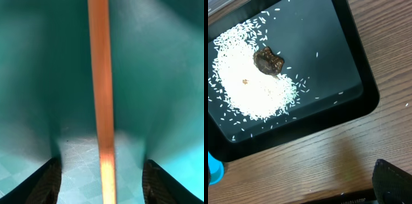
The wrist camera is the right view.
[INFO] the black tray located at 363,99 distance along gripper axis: 175mm
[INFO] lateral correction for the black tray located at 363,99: right
